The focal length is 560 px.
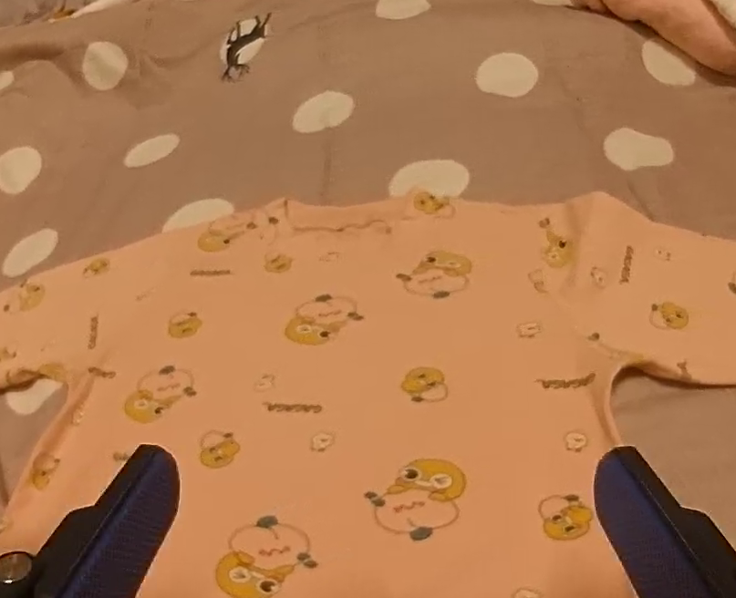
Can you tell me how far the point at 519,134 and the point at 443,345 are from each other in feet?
0.861

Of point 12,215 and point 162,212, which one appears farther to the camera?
point 12,215

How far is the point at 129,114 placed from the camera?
0.649m

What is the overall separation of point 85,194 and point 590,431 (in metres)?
0.551

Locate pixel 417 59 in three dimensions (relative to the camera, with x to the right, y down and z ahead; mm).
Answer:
(54, -269, 592)

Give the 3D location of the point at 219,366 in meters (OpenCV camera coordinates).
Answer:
(-0.095, 0.043, 0.348)

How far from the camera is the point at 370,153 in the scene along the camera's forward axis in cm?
51.1

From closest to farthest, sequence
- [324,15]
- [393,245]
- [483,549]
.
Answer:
1. [483,549]
2. [393,245]
3. [324,15]

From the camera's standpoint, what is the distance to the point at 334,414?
1.008 feet

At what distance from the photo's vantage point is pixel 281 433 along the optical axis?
0.302 metres

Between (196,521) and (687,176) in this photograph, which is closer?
(196,521)

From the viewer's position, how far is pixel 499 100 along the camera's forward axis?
0.542 m

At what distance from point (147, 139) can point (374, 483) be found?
20.67 inches

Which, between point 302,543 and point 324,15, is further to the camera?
point 324,15

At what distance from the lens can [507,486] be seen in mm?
260

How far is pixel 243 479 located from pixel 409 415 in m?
0.096

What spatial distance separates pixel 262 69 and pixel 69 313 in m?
0.382

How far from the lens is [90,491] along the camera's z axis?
28.7 centimetres

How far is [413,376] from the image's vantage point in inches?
12.54

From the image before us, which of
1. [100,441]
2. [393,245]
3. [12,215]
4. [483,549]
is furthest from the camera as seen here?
[12,215]

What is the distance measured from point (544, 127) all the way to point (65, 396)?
46.9 centimetres

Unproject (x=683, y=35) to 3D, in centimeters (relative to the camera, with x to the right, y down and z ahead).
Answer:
(34.6, -29.3, 50.2)

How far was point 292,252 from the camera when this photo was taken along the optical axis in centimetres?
42.0
